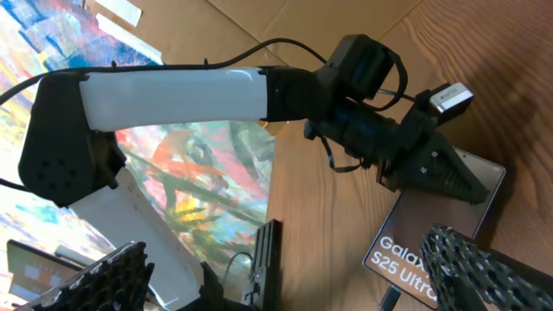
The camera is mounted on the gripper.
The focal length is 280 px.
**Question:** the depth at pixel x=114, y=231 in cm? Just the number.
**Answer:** 30.2

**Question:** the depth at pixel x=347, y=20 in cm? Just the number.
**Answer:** 66.1

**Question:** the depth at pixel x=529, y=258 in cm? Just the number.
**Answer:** 24.2

